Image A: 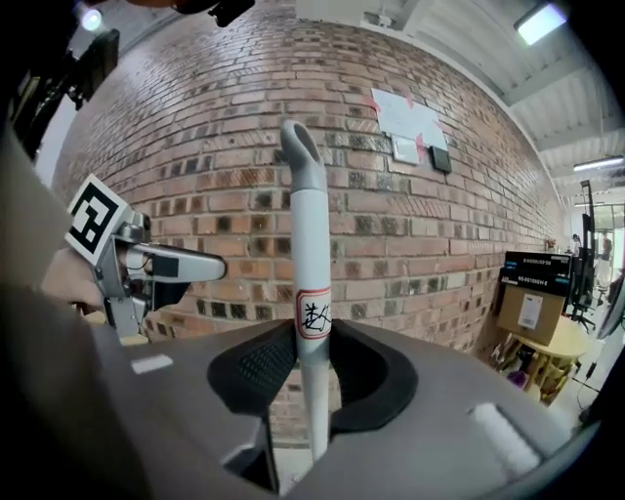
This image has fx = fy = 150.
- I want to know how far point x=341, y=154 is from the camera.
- 35.6 cm
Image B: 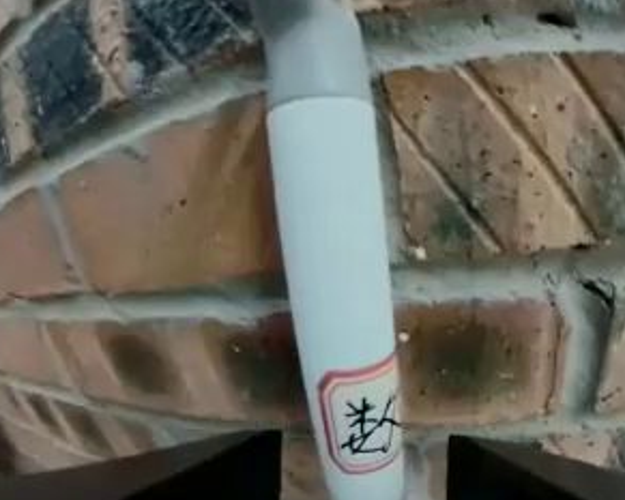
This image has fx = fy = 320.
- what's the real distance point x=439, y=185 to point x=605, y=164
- 4.1 cm
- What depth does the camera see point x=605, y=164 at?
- 5.8 cm
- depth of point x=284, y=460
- 12.3 cm
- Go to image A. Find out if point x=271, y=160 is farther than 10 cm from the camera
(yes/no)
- Yes
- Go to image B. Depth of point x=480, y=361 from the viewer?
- 8.3 cm
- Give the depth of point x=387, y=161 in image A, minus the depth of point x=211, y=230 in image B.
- 26.7 cm
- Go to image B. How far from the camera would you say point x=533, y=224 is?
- 6.8 cm
